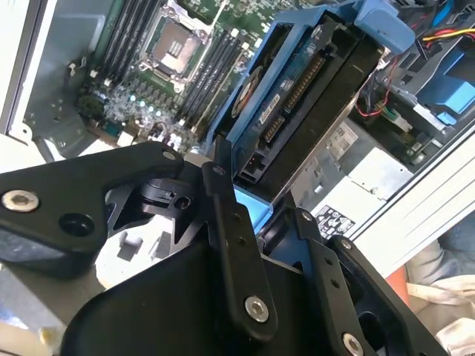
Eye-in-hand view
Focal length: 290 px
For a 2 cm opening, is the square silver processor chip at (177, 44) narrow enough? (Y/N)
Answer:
N.
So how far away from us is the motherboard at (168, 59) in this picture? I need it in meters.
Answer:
0.406 m or so.
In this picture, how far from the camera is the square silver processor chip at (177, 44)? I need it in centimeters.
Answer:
Its depth is about 39.6 cm.
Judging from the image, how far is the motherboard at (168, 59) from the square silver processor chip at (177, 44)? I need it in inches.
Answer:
0.9 in or so.
